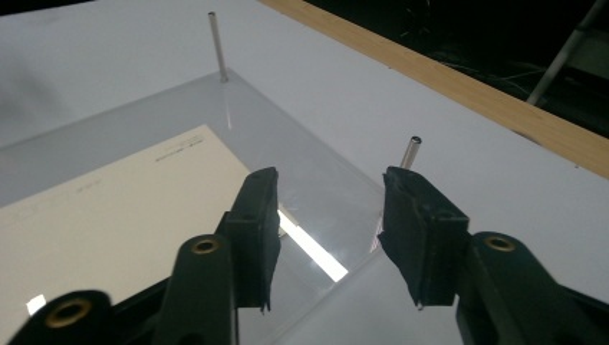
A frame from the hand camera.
Question: Is it point [453, 226] or point [194, 105] that's closer to the camera? Answer in a sentence.
Answer: It looks like point [453, 226] is nearer.

Question: depth from camera for point [517, 65]
Use cm. Tell me briefly.
Answer: 160.6 centimetres, roughly.

Question: Say the depth of point [253, 311]. Use cm. Tell me briefly.
Answer: 17.2 centimetres or so.

Question: Check: point [104, 171] nearer than 15 centimetres to camera?
Answer: no

Question: Which one's further back, point [501, 39] or point [69, 82]? Answer in a sentence.
Answer: The farther one is point [501, 39].

Question: distance from point [501, 39] to point [453, 226]? Use cm. Answer in a sentence.
Answer: My estimate is 177.9 centimetres.

